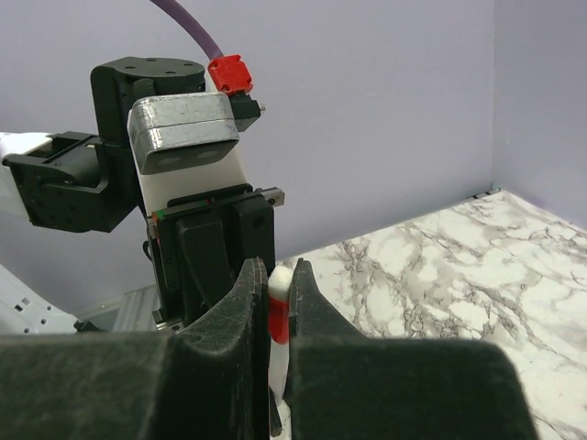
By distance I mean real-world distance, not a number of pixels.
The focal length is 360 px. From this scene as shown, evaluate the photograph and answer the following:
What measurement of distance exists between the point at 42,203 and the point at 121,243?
464 mm

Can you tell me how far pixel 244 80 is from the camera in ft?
0.581

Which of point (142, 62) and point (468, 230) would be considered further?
point (468, 230)

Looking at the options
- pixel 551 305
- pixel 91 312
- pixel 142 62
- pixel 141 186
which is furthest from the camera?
pixel 91 312

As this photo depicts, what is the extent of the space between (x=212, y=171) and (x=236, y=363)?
15.0cm

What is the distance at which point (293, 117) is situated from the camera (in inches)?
25.42

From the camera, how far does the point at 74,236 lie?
673 millimetres

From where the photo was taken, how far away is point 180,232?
0.575 ft

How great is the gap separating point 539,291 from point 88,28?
29.78 inches

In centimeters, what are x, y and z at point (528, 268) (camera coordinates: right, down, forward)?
(35.7, 7.0, 54.7)

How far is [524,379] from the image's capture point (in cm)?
3.1

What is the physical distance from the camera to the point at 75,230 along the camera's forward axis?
271 millimetres

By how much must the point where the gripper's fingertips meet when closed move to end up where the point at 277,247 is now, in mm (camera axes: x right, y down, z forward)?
(-34, 34, 612)

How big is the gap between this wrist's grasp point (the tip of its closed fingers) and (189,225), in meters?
0.057

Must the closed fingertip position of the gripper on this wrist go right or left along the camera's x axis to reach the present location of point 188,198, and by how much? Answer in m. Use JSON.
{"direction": "left", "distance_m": 0.052}

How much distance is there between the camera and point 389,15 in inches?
23.71

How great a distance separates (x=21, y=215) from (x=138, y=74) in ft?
0.524

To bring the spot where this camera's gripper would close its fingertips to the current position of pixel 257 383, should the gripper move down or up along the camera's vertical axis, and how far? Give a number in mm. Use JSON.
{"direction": "down", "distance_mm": 20}

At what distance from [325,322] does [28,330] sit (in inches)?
17.28

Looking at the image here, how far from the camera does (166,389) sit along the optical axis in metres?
0.039

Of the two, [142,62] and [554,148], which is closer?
[142,62]

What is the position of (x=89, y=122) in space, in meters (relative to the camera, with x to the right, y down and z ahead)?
(-0.335, -0.163, 0.577)

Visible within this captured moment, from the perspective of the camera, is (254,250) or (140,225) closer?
(254,250)

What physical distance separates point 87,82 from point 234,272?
1.702 ft

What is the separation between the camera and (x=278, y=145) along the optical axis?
2.172 ft

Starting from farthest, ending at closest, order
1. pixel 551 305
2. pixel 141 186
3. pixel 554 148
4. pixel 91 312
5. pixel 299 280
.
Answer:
pixel 91 312 → pixel 554 148 → pixel 551 305 → pixel 141 186 → pixel 299 280

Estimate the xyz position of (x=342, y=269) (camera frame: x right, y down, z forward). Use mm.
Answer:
(84, 84, 654)
